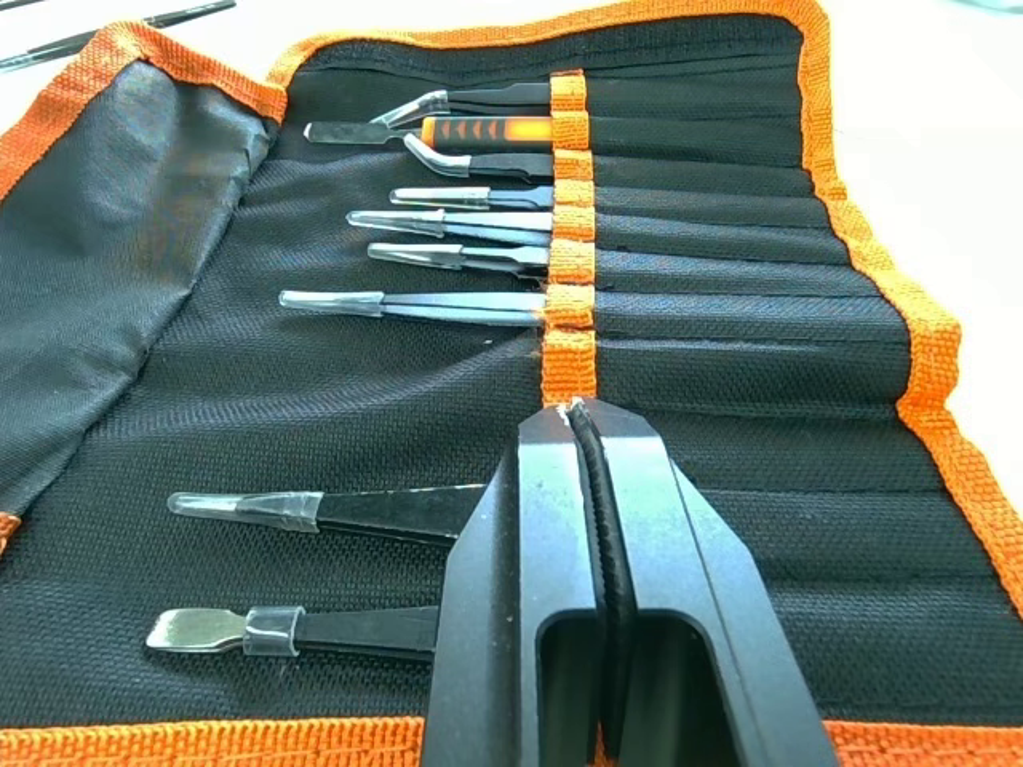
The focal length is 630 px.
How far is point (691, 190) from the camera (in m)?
0.17
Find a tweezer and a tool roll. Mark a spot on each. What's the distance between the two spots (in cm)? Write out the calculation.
Tweezer: at (509, 310), depth: about 13.8 cm
Tool roll: at (729, 304), depth: about 13.1 cm
Gap across the image: about 4.6 cm
Depth gap = 13.8 - 13.1 = 0.7 cm
Total distance = sqrt(gap across the image^2 + depth gap^2) = sqrt(4.6^2 + 0.7^2) = 4.7 cm
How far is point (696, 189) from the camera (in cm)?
16.7
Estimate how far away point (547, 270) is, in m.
0.14
